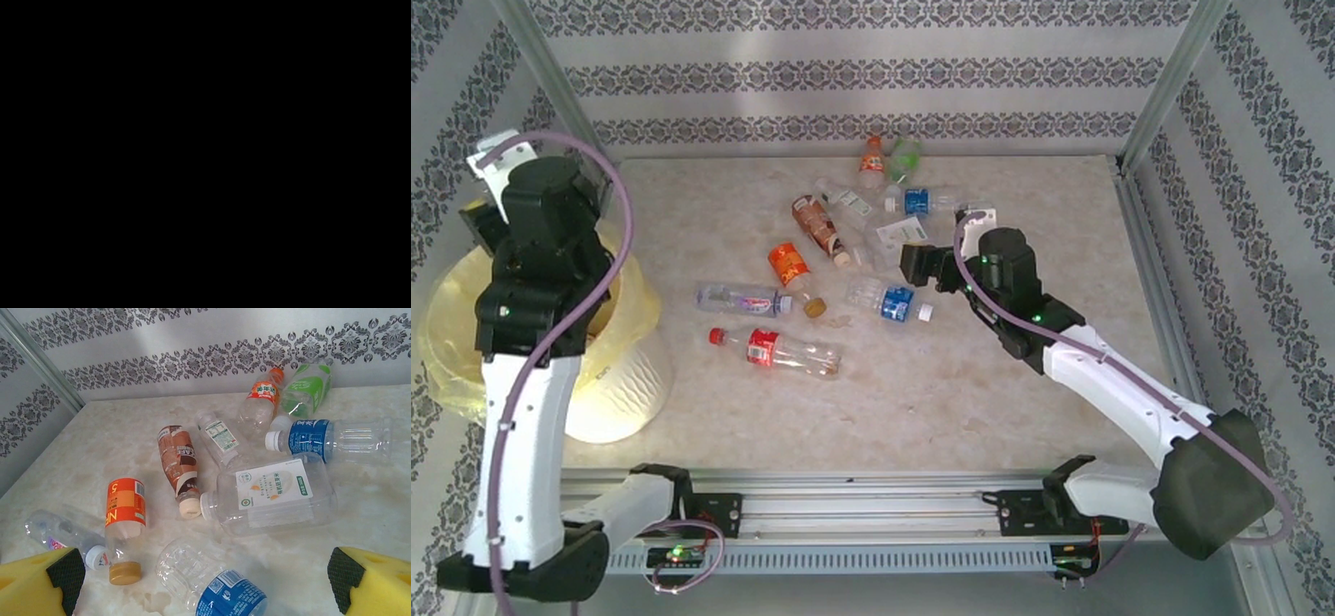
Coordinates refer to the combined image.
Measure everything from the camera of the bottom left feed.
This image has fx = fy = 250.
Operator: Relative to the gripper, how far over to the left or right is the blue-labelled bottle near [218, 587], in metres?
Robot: right by 0.012 metres
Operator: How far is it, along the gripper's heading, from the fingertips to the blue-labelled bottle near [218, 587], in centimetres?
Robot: approx. 10.0 centimetres
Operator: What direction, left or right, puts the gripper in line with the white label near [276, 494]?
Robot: right
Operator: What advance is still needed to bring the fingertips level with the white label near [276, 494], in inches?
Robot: approx. 7.4 inches
